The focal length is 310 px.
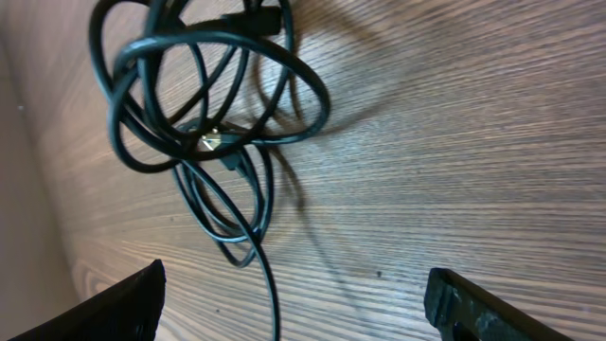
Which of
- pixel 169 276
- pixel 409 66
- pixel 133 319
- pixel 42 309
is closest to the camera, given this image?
pixel 133 319

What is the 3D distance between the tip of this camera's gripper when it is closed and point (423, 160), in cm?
9.2

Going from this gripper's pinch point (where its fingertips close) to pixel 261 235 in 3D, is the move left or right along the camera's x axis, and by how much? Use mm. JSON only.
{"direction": "left", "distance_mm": 29}

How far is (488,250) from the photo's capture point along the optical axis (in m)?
0.141

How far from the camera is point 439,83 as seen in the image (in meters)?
0.139

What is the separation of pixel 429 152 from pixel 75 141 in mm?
569

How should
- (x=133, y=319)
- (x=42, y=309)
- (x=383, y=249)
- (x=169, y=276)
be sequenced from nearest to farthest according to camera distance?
(x=133, y=319)
(x=383, y=249)
(x=169, y=276)
(x=42, y=309)

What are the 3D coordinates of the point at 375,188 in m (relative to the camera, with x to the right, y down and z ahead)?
(0.042, 0.010, 0.171)

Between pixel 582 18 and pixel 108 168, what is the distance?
49.6 centimetres

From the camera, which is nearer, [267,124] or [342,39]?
[342,39]

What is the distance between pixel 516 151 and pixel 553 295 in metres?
0.063

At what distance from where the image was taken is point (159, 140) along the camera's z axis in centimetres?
15.4

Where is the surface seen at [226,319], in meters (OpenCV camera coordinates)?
(-0.073, 0.150, 0.306)

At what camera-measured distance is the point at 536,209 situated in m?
0.126

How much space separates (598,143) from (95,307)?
0.536ft

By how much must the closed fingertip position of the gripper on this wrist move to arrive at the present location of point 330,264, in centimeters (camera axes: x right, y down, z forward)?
(2.1, 2.8, 10.9)

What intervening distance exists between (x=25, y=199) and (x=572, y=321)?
3.151 ft

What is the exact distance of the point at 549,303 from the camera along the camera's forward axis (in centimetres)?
13.0

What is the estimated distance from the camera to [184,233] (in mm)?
326

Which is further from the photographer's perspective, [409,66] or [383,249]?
[383,249]

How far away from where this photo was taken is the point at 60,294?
0.741 m

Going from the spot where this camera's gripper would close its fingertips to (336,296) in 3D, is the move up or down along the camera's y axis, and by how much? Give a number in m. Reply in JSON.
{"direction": "down", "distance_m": 0.051}

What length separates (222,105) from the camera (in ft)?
0.751

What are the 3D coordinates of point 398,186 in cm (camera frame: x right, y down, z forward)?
(5.2, 0.9, 16.2)

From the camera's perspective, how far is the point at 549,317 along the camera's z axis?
0.131 m

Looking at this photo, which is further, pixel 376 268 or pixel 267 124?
pixel 267 124

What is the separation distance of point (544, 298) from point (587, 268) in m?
0.021
